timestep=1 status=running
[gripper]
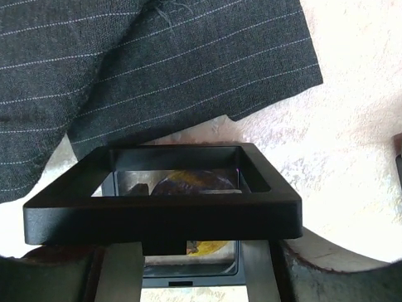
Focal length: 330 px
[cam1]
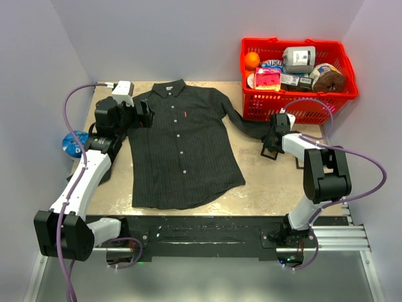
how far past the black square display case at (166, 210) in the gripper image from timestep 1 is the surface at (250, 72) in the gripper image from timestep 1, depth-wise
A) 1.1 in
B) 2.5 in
B

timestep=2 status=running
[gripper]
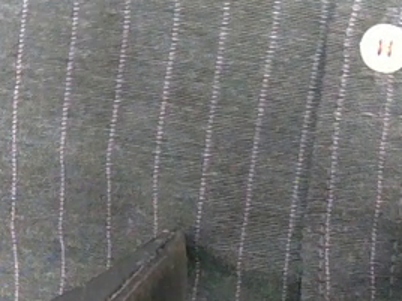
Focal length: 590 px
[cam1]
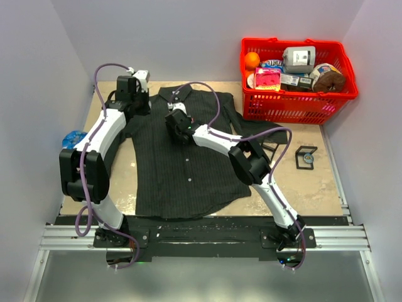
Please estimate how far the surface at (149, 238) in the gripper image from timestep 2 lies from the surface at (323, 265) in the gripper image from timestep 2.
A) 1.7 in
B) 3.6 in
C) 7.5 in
A

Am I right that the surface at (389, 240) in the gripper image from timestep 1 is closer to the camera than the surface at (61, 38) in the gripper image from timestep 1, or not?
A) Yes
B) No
B

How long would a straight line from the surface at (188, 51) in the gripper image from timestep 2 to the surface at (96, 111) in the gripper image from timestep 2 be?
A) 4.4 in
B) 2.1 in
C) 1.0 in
C

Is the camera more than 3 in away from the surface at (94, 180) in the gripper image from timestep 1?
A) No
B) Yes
B

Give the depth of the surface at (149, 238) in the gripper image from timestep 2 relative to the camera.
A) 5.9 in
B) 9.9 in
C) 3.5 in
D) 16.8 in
A

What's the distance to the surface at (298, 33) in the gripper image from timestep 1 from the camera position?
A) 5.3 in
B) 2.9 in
A

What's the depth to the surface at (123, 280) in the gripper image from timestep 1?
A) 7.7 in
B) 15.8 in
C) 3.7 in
C

